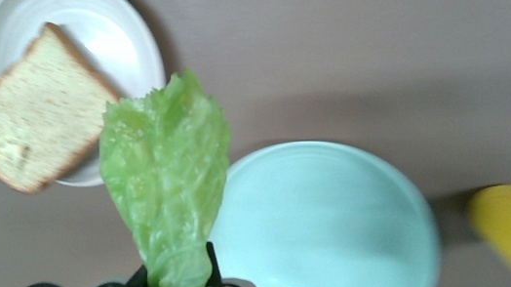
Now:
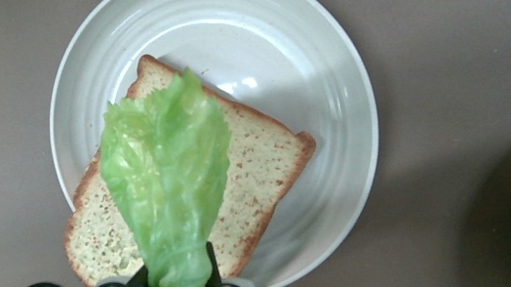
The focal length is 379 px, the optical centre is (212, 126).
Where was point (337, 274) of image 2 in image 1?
hidden
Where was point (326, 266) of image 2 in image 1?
hidden
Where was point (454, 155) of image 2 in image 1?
hidden
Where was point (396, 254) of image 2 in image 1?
hidden
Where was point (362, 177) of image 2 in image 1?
hidden
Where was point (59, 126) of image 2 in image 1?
out of view
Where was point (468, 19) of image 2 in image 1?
[238, 69]
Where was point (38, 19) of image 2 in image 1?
out of view
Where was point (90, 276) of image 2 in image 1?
out of view
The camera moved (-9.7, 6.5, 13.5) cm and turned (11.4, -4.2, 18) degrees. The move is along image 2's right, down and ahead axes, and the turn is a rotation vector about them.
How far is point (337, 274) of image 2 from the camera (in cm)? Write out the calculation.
Same point in image 1: hidden, so can't triangulate
Depth ~ 23.2 cm
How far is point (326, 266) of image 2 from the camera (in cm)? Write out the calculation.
Same point in image 1: hidden, so can't triangulate
Depth ~ 23.3 cm
